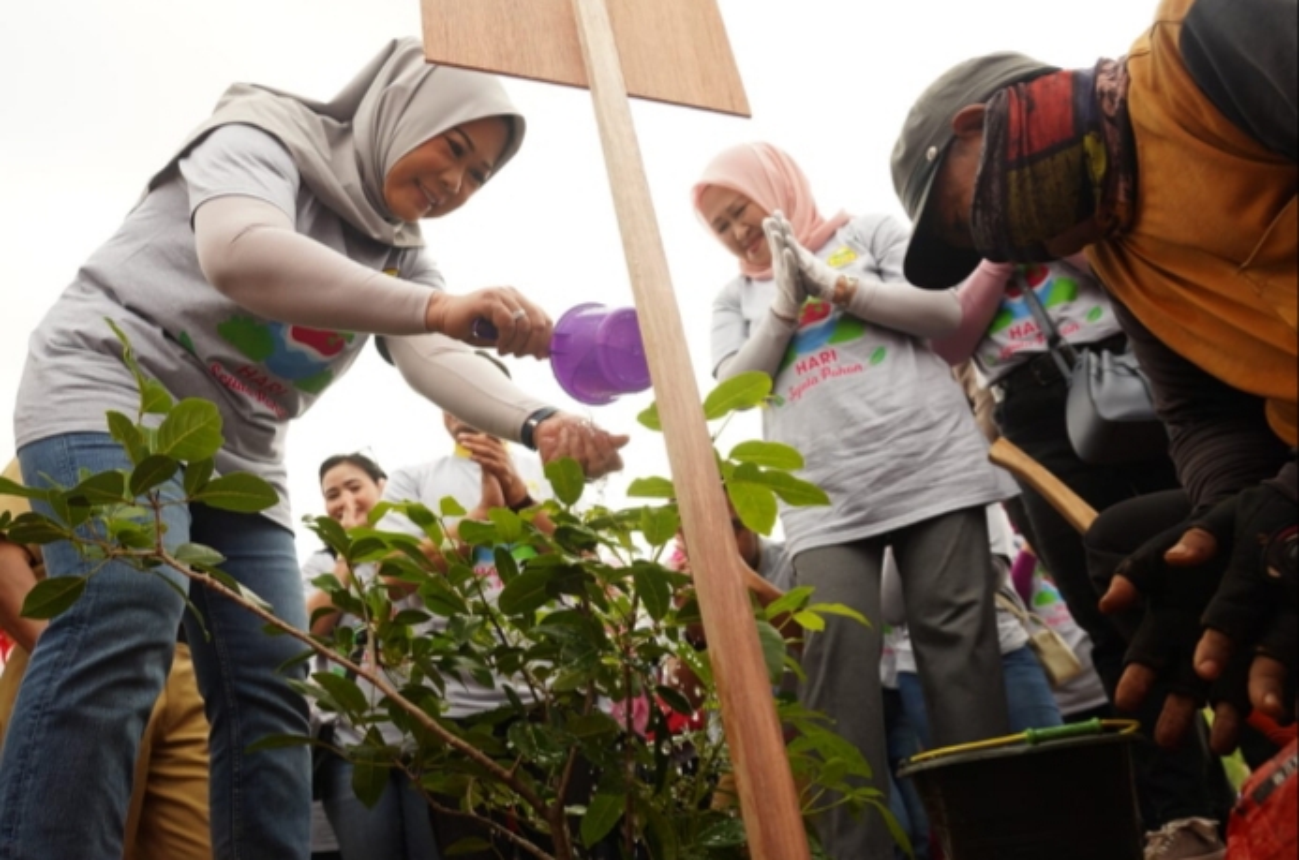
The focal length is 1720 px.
Q: Find the difference in distance from the camera, the white glove seen at column 784, row 276 versus point column 1241, row 148. Use a full sentence.
A: With point column 1241, row 148 set to zero depth, the white glove seen at column 784, row 276 sits at 3.7 feet.
Q: Could you estimate how far the white sleeve seen at column 274, row 246 is from the camera? Use a full sentence.
A: The image puts the white sleeve seen at column 274, row 246 at a depth of 6.5 feet.
Q: depth of the black glove seen at column 1172, row 607
Use a full sentence.
A: Seen from the camera, the black glove seen at column 1172, row 607 lies at a depth of 5.7 feet.
Q: What is the distance between the black glove seen at column 1172, row 607 and the white glove seen at column 784, row 276, measured point to point? Use a full sentence.
A: The estimated distance from the white glove seen at column 784, row 276 to the black glove seen at column 1172, row 607 is 3.7 feet.
Q: What's the camera's distance to the dark baseball cap seen at column 932, row 152? Use a full sentence.
A: From the lens, the dark baseball cap seen at column 932, row 152 is about 6.3 feet away.
Q: Estimate depth: point column 985, row 315. Use a full sentence.
A: The distance between the lens and point column 985, row 315 is 9.2 feet.
Q: From where this photo was taken, how far away is point column 1142, row 118? Use a full sentence.
A: From where the picture was taken, point column 1142, row 118 is about 5.5 feet away.
